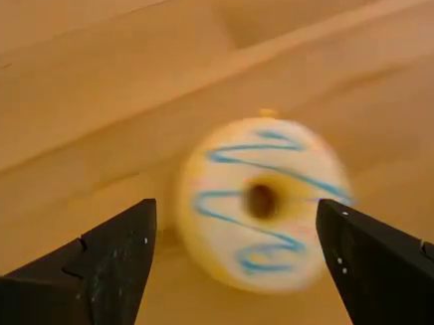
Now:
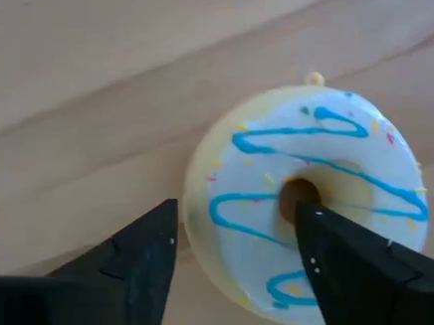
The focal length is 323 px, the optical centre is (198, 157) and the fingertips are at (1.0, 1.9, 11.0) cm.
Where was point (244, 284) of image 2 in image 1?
[220, 259]
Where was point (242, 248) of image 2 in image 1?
[219, 233]
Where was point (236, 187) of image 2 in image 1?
[212, 187]
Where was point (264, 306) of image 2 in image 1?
[237, 275]
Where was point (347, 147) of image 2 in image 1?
[289, 157]
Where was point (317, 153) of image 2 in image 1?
[267, 162]
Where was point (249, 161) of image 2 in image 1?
[221, 168]
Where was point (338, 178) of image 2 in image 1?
[285, 179]
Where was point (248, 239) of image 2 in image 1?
[223, 224]
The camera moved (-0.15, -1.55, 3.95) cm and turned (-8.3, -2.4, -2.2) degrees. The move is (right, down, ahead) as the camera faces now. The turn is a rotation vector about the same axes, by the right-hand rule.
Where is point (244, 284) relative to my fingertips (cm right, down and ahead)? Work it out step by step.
Match in image 1: (220, 259)
Lens distortion: small
Without the rotation = (220, 259) rotated by (8.3, 2.4, 2.2) degrees = (230, 211)
Parallax in y = 211 − 284 = -73 px
Pixels from centre = 211 − 157 = 54 px
Depth = (focal length × move down − pixels from centre × move ahead) / parallax = (323 × (-1.55) − 54 × 3.95) / (-73) = (-500.65 − 213.3) / (-73) = -713.95 / (-73) = 9.8 cm
Right of the camera = (x − centre x) × depth / focal length = (244 − 198) × 9.8 / 323 = 1.4 cm
Down from the camera = (y − centre y) × depth / focal length = (284 − 157) × 9.8 / 323 = 3.9 cm
Offset = (right, down, depth) − fingertips = (1.4, 3.9, 9.8) − (1.0, 1.9, 11.0) = (0.4, 2.0, -1.2) cm
Would the fingertips close on that exact spot? maybe
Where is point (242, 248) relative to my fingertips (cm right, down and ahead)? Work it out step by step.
Match in image 1: (219, 233)
Lens distortion: small
Without the rotation = (219, 233) rotated by (8.3, 2.4, 2.2) degrees = (230, 186)
Parallax in y = 186 − 248 = -62 px
Pixels from centre = 186 − 157 = 29 px
Depth = (focal length × move down − pixels from centre × move ahead) / parallax = (323 × (-1.55) − 29 × 3.95) / (-62) = (-500.65 − 114.55) / (-62) = -615.2 / (-62) = 9.9 cm
Right of the camera = (x − centre x) × depth / focal length = (242 − 198) × 9.9 / 323 = 1.3 cm
Down from the camera = (y − centre y) × depth / focal length = (248 − 157) × 9.9 / 323 = 2.8 cm
Offset = (right, down, depth) − fingertips = (1.3, 2.8, 9.9) − (1.0, 1.9, 11.0) = (0.3, 0.9, -1.1) cm
Would the fingertips close on that exact spot? yes
